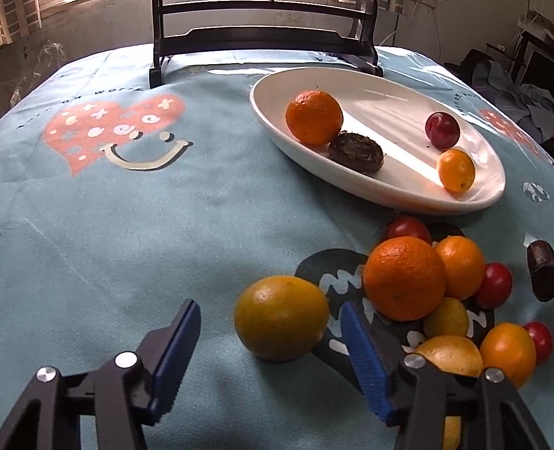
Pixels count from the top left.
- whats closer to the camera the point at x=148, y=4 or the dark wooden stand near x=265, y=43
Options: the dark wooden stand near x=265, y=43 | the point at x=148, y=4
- the dark wooden stand near x=265, y=43
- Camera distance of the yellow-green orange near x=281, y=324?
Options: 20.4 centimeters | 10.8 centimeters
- 10.8 centimeters
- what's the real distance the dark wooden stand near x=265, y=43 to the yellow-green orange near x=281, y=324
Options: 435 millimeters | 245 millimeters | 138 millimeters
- 435 millimeters
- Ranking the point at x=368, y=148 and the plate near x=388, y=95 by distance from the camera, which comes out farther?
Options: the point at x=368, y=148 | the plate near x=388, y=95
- the plate near x=388, y=95
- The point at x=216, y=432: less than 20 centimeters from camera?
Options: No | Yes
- Yes
